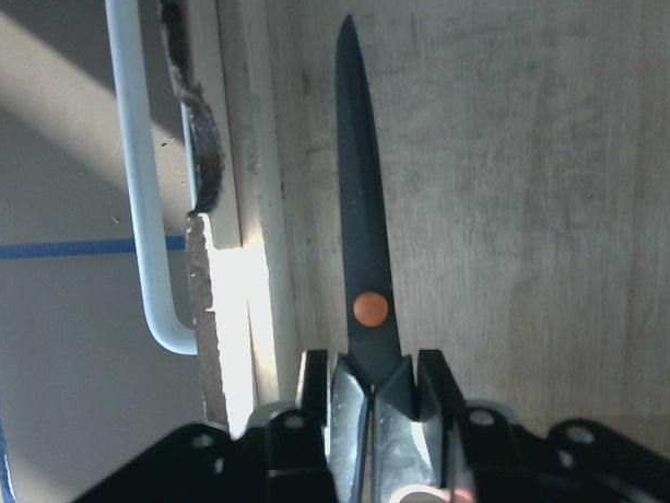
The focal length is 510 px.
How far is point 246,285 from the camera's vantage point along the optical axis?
0.635 ft

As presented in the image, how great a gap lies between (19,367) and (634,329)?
37.7 centimetres

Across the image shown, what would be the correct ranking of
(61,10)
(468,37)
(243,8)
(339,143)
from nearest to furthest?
1. (339,143)
2. (243,8)
3. (468,37)
4. (61,10)

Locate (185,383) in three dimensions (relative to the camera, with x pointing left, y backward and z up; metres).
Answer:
(0.103, -0.349, -0.091)

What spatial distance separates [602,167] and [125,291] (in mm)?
295

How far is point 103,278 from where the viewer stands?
34.3cm

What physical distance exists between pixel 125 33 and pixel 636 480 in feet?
0.70

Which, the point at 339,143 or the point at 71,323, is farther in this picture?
the point at 71,323

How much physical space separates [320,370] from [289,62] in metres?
0.14

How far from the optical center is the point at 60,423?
1.157 feet

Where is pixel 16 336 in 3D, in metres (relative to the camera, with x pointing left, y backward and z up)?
(0.219, -0.348, -0.058)

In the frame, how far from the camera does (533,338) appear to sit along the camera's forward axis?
0.23m

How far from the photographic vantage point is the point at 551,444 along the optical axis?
10.3 cm

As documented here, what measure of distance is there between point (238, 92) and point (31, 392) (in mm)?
285

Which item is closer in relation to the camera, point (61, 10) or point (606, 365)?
point (606, 365)

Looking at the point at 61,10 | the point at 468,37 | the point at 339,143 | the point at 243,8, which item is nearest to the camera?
the point at 339,143

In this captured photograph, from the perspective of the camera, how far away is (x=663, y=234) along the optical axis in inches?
8.71

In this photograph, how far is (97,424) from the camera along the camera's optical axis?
0.35m

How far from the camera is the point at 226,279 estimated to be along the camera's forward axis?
7.03 inches

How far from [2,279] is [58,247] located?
45mm

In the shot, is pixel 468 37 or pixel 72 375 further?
pixel 72 375

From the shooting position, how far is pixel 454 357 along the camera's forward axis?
233 millimetres

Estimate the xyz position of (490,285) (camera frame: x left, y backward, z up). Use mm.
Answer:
(-70, -228, -15)
